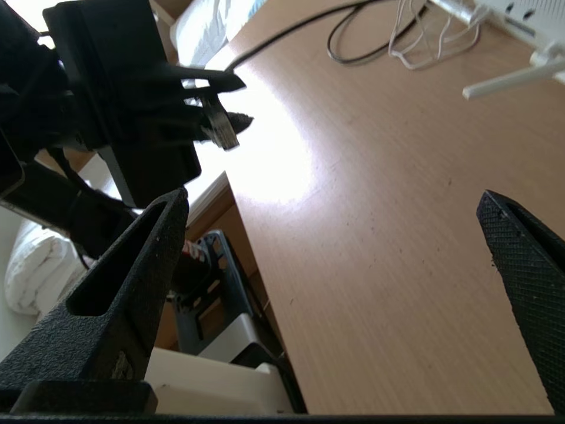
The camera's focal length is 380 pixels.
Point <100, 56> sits 19.8 centimeters from the camera.
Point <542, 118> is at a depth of 37.3 centimeters.
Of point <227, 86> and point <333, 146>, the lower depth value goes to point <227, 86>.
